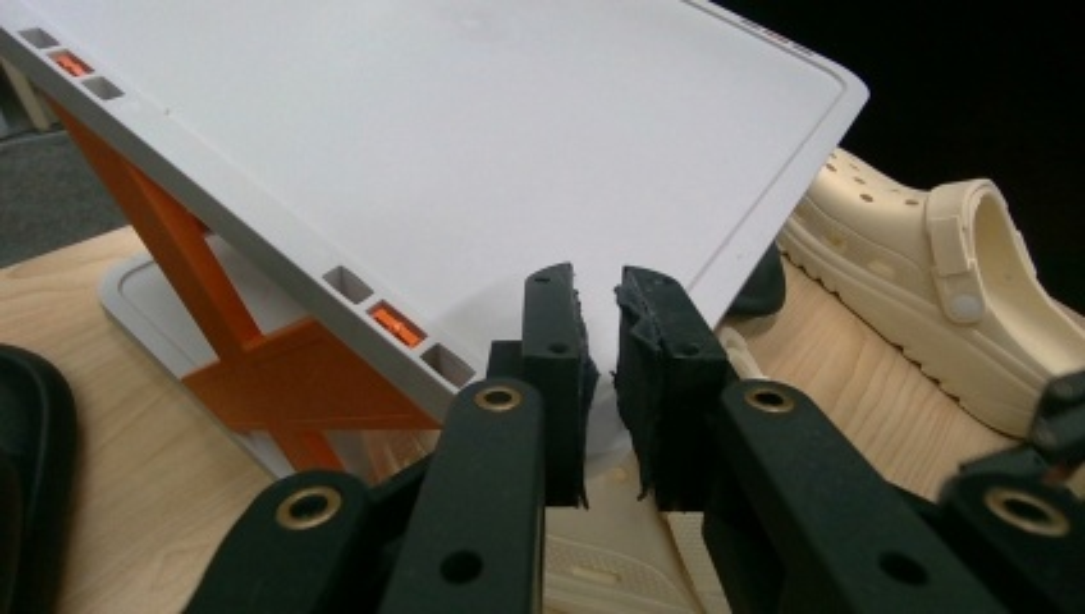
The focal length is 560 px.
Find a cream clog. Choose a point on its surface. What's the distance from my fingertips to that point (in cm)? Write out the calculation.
Where the fingertips would meet: pixel (592, 317), depth ≈ 11.2 cm
Cream clog: pixel (917, 251), depth ≈ 37.1 cm
Forward = object depth - fingertip depth = 37.1 - 11.2 = 25.9 cm
Right of the fingertips ≈ 24.2 cm
Down from the fingertips ≈ -3.9 cm
Distance = √(forward² + right² + down²) = √(25.9² + 24.2² + (-3.9)²) = 35.7 cm
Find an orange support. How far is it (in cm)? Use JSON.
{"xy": [293, 387], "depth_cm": 15.8}
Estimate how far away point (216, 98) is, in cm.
13.2
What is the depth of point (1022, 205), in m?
0.656
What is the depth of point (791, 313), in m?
0.395
